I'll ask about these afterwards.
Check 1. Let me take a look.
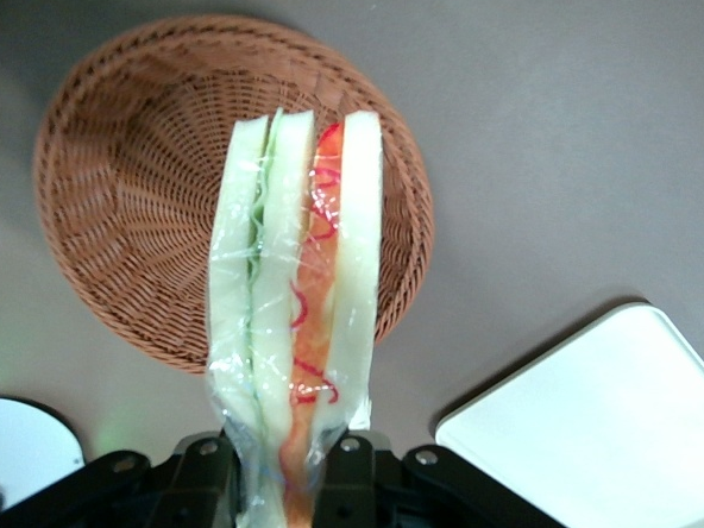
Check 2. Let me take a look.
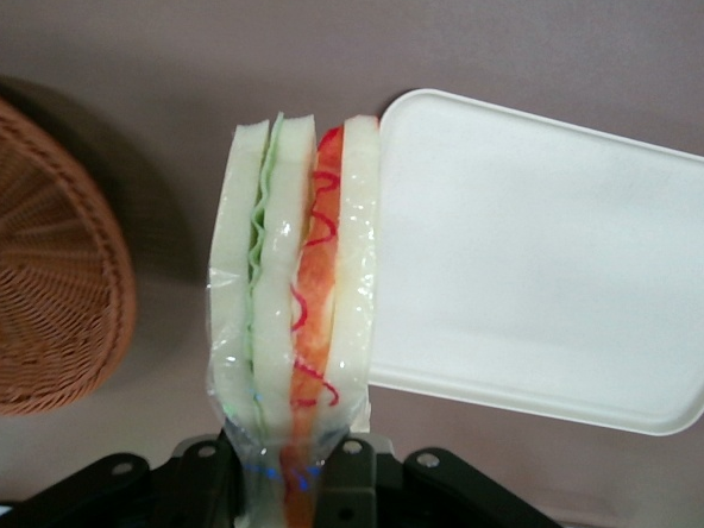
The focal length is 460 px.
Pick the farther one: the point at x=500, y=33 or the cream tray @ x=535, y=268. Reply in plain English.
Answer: The cream tray @ x=535, y=268 is further away.
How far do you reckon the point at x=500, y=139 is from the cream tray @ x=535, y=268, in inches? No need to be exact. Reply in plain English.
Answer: Close to 5 inches.
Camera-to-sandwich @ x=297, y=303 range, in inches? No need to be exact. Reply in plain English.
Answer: 5 inches.
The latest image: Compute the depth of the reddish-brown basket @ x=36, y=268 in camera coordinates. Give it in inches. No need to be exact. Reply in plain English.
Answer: Depth: 15 inches.
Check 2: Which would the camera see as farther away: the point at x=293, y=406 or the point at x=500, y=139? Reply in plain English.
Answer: My answer is the point at x=500, y=139.
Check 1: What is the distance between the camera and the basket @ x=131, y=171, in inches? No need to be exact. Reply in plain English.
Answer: It's roughly 14 inches from the lens.
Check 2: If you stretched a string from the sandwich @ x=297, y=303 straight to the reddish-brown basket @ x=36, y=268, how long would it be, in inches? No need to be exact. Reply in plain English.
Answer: roughly 14 inches
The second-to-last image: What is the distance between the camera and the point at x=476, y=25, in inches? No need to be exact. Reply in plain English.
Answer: Depth: 13 inches.
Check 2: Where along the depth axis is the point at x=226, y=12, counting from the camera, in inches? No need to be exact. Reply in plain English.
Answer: That's 12 inches.
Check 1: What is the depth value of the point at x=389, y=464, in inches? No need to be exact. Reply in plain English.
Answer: It's roughly 5 inches from the lens.
